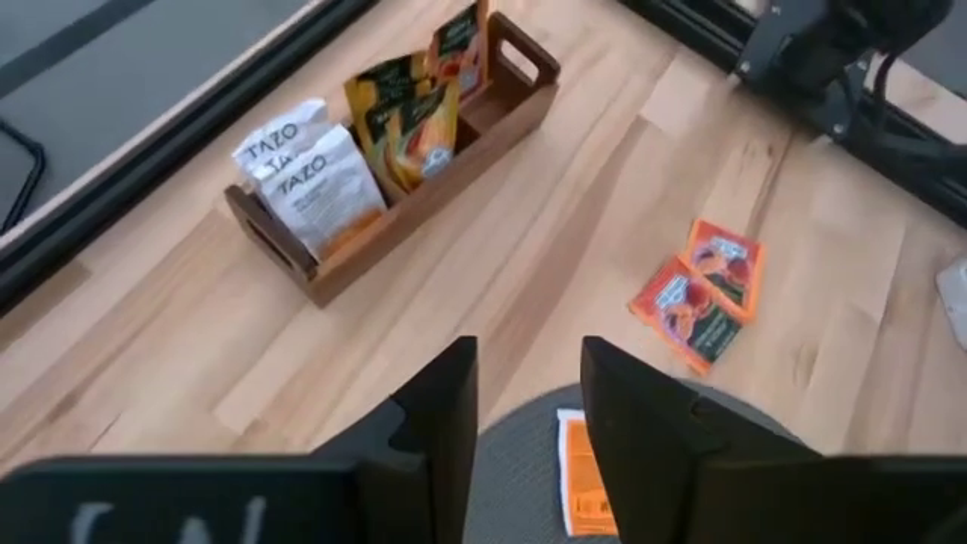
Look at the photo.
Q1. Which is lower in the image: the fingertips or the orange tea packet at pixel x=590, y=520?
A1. The orange tea packet at pixel x=590, y=520 is lower in the image.

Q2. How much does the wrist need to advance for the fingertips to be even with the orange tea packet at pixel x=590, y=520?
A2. About 14 cm, forward only.

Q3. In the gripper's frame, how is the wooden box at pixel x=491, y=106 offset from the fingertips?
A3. It's 1 cm to the left, 5 cm up and 33 cm forward.

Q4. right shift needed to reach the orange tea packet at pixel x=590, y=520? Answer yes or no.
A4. yes

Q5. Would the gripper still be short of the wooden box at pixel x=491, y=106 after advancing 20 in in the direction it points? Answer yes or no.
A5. no

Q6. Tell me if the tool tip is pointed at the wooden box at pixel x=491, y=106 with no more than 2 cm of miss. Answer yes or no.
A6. no

